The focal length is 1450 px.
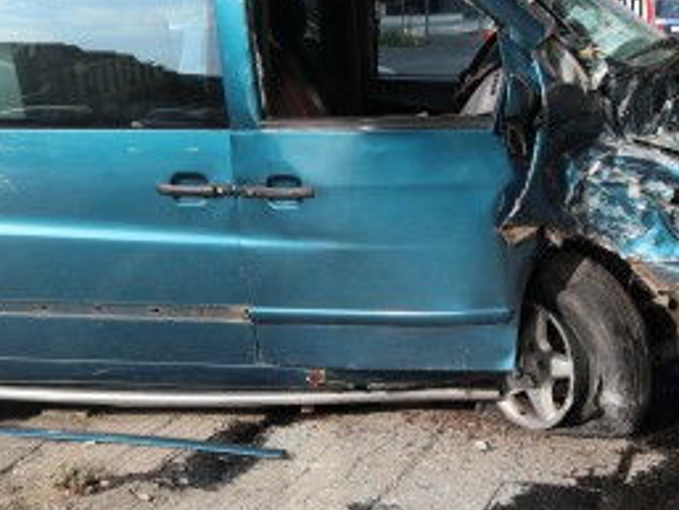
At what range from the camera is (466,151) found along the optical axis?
5.22 m

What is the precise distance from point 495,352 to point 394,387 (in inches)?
17.6

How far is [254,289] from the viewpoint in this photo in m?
5.48

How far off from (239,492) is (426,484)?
0.68 meters

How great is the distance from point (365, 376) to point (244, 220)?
756mm

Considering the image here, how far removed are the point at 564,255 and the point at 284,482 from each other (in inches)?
53.0

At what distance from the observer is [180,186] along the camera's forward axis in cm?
545

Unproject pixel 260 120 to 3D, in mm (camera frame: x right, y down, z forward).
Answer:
(-296, -504, 5402)

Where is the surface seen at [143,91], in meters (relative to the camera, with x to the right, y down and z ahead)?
(-0.75, -0.63, 5.53)

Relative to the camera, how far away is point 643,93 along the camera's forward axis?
18.0 ft

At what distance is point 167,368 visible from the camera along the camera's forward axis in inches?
225

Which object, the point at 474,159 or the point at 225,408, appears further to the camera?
the point at 225,408

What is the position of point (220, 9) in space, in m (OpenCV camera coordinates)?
(-0.45, -0.93, 5.46)

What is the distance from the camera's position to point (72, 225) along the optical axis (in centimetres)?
562

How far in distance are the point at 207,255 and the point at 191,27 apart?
2.85 ft

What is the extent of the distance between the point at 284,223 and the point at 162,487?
107 centimetres

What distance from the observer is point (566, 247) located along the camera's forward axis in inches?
215

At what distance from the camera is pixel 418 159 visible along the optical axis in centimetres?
524

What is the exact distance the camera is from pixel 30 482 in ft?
18.1
